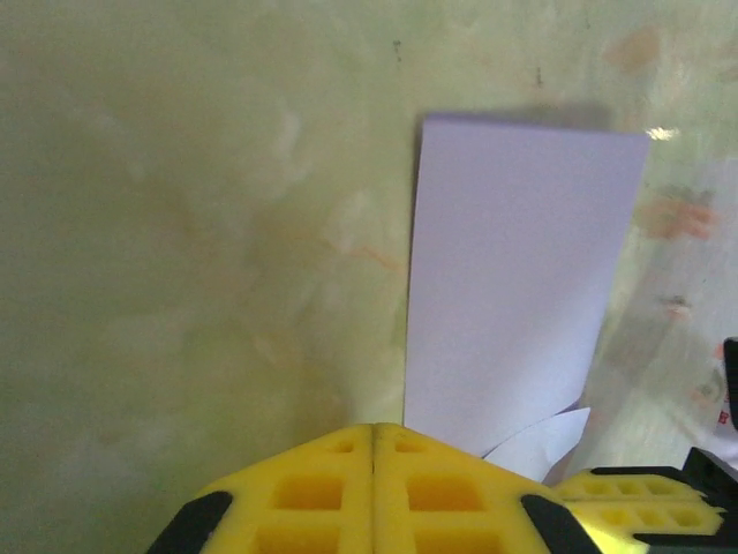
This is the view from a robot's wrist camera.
Relative to the camera, is the spot at (228, 419) nearer than the lavender sheet located at (519, 289)?
yes
Estimate the camera's range to the spot at (46, 349). Round it.
approximately 0.06m
Is the spot at (607, 215) more distant from the camera than 0.29m?
no
Between the spot at (569, 268) and the lavender sheet located at (519, 289), what's the distance? Round it.
approximately 0.03m
